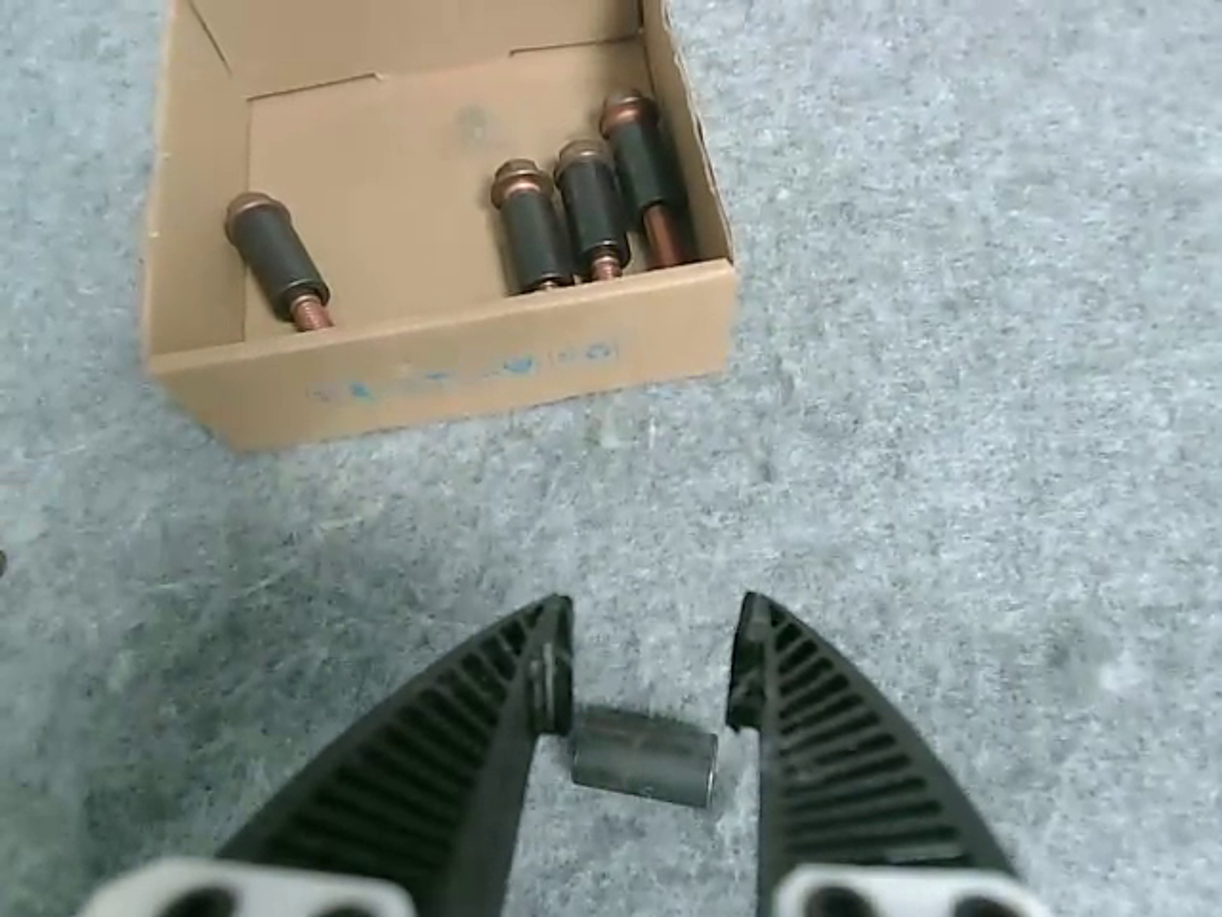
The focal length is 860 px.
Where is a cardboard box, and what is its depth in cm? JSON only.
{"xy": [440, 363], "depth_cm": 23.2}
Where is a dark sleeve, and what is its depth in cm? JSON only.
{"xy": [646, 757], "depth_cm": 20.7}
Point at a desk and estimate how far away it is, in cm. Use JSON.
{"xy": [993, 383], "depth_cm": 25.9}
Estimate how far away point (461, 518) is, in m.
0.249
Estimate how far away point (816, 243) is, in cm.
28.3
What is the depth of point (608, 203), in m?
0.272
